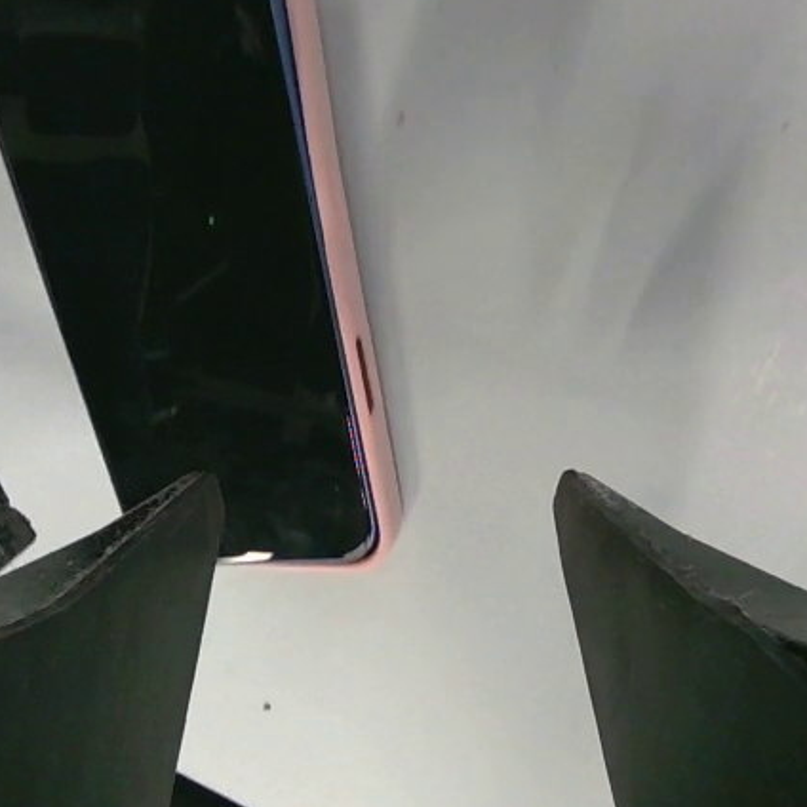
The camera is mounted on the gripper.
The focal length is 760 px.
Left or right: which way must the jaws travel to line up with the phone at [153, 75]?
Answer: left
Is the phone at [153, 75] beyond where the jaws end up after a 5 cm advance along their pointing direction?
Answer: Yes
